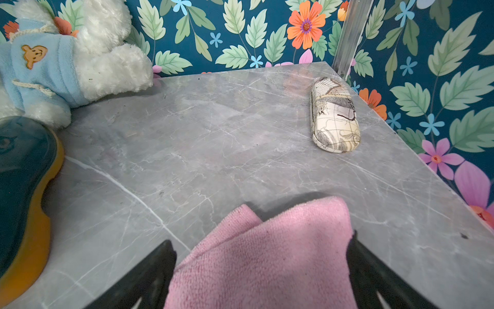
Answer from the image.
**Compute the distance from the fingertips to the pink cloth seen at (273, 264). In meters, please.**
0.045

